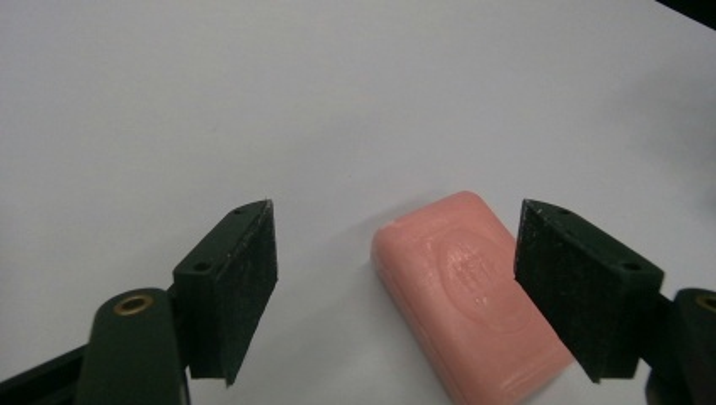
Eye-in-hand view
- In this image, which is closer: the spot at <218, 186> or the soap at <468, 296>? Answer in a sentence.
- Measured from the camera, the closer of the spot at <218, 186> and the soap at <468, 296> is the soap at <468, 296>.
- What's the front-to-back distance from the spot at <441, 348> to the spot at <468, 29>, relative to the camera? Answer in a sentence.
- The depth gap between the spot at <441, 348> and the farther spot at <468, 29> is 160 millimetres.
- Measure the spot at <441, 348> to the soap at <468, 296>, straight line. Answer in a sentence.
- The Euclidean distance from the spot at <441, 348> to the soap at <468, 296> measures 21 millimetres.
